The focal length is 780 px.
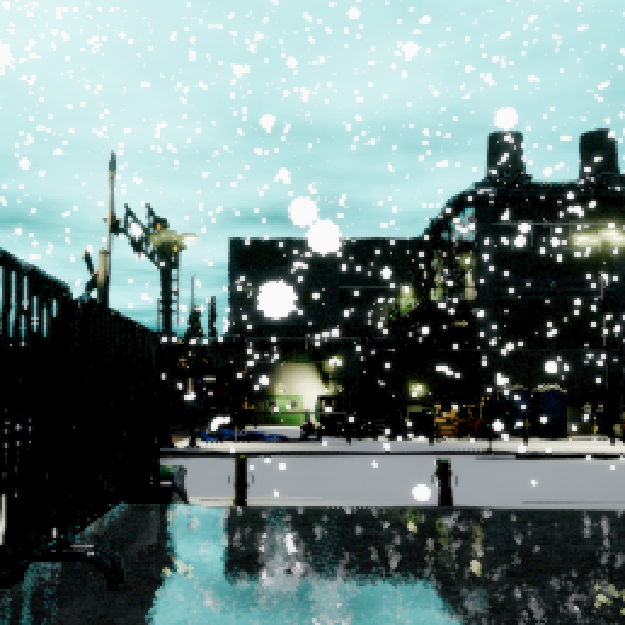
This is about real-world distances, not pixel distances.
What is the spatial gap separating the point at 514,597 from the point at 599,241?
3760cm

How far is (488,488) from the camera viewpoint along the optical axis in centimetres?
2104

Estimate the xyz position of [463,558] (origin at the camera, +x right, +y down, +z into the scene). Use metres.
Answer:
(0.58, 0.96, 3.08)

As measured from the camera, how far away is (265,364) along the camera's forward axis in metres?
61.4

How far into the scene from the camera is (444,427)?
144 feet

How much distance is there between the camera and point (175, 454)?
103 feet

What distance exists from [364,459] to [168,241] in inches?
459

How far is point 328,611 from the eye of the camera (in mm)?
2275

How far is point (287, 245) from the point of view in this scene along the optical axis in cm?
6246

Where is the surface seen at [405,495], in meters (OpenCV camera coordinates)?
(2.22, 4.48, 19.23)

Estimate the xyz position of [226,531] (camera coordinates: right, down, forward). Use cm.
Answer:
(-41, 102, 360)

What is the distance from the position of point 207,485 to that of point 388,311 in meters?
42.4

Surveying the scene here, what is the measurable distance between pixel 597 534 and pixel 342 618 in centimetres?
192

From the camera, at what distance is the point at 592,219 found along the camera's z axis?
47019 millimetres

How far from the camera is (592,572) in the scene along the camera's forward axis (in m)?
2.86

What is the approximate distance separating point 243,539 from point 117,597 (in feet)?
3.53

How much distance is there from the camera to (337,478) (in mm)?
23134
